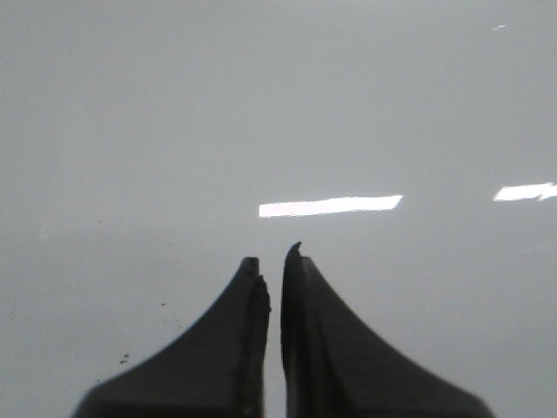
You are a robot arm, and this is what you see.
lens-to-point (526, 403) distance - 306mm
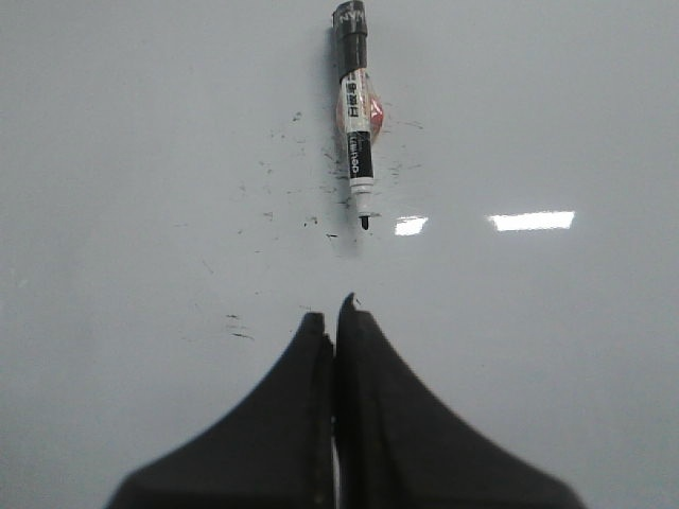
lens-to-point (582, 118) distance - 331mm
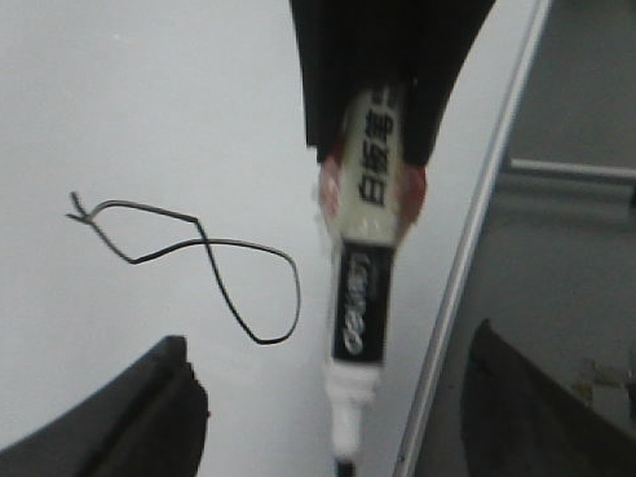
lens-to-point (552, 169) distance - 1345mm
